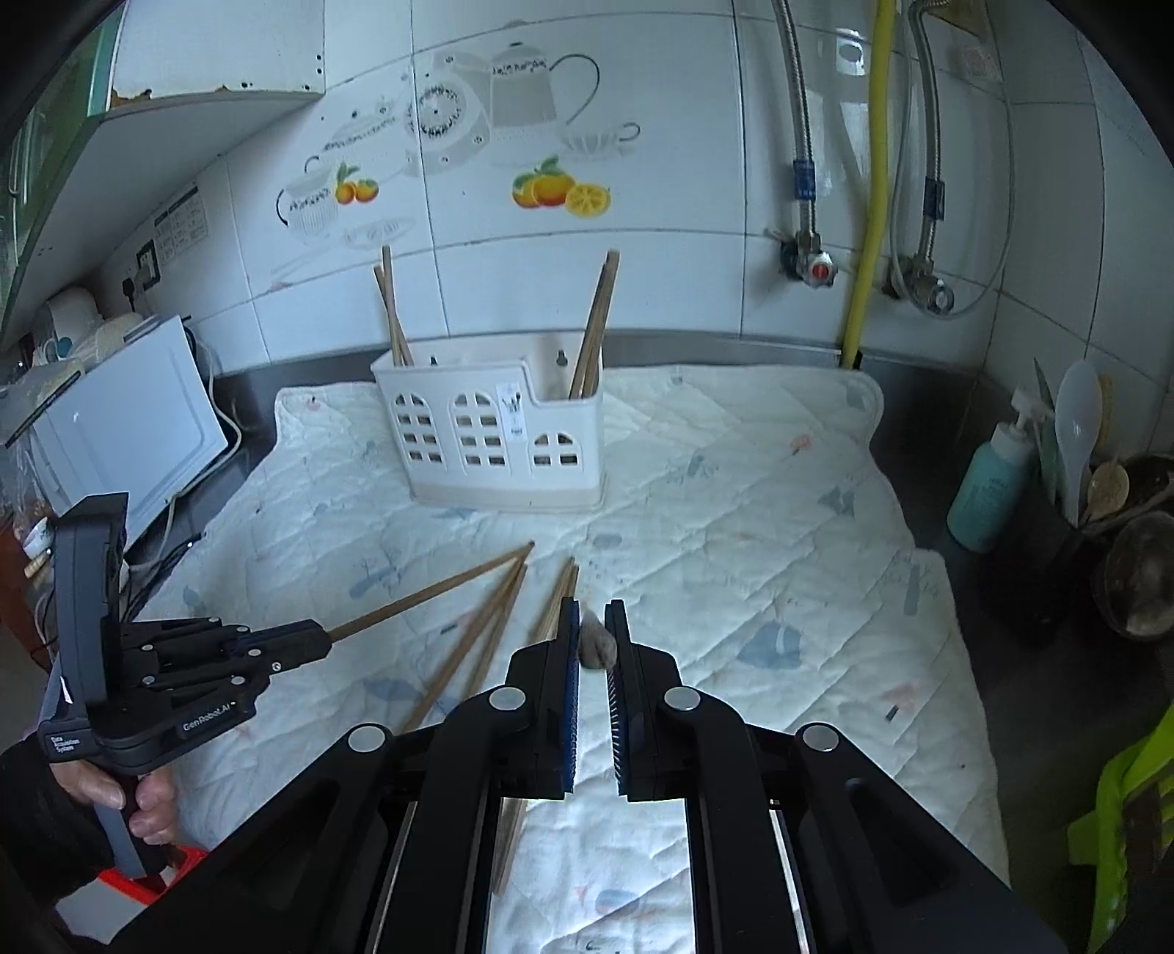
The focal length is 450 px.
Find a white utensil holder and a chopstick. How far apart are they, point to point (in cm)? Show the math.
White utensil holder: at (486, 425), depth ≈ 35.6 cm
Chopstick: at (585, 382), depth ≈ 32.7 cm
Offset in the image plane ≈ 8.4 cm
Depth offset = 35.6 - 32.7 = 2.9 cm
Total distance = √(offset in the image plane² + depth offset²) = √(8.4² + 2.9²) = 8.9 cm
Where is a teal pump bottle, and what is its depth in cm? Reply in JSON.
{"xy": [972, 508], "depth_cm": 30.9}
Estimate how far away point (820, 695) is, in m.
0.24
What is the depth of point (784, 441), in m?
0.45
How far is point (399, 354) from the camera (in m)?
0.38
